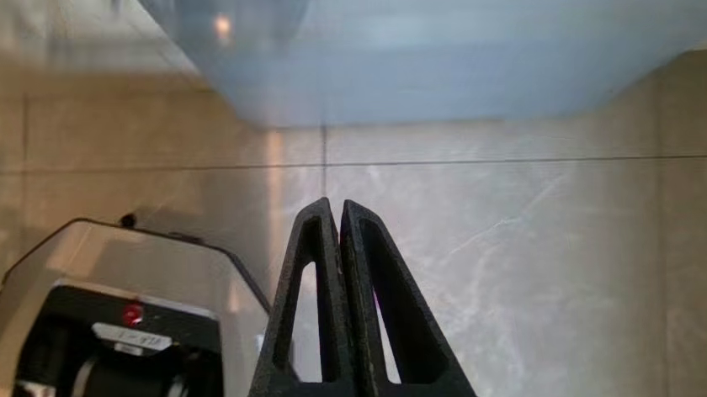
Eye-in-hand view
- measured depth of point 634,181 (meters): 1.02
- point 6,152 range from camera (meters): 1.05
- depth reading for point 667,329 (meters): 1.00
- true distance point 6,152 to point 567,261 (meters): 1.11
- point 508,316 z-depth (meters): 1.00
